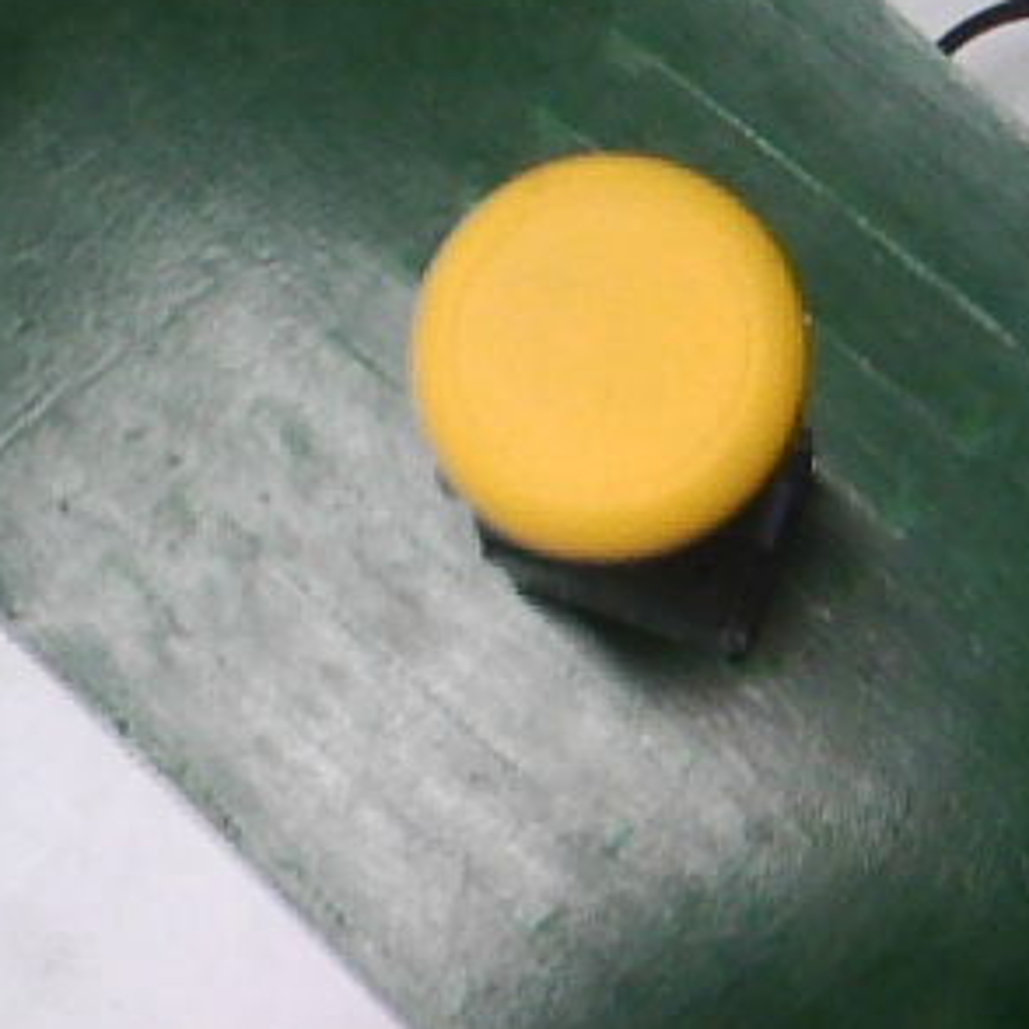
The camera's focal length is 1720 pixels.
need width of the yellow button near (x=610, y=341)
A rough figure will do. about 4 cm
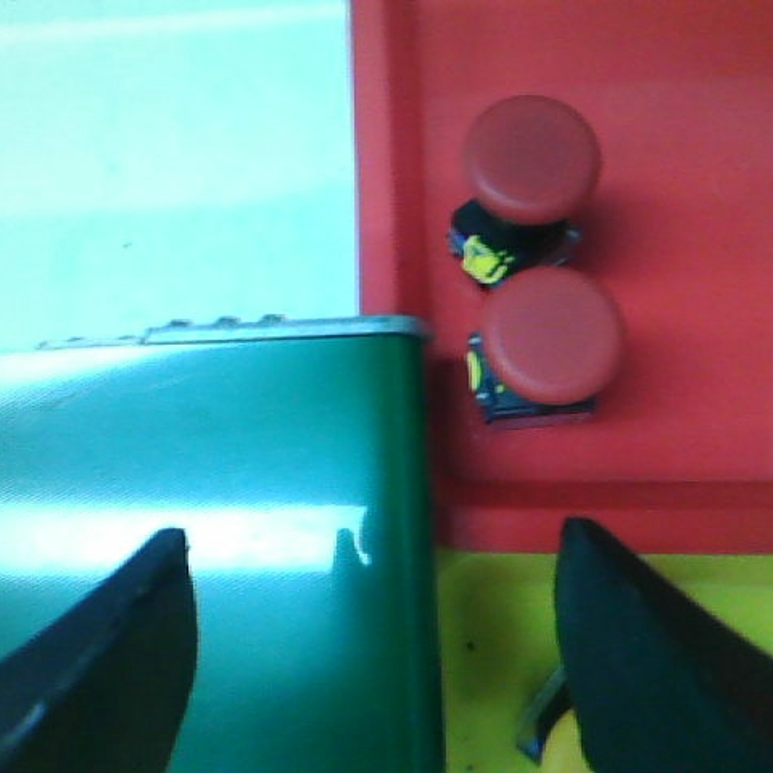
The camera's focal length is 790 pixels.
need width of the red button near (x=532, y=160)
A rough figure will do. about 4 cm
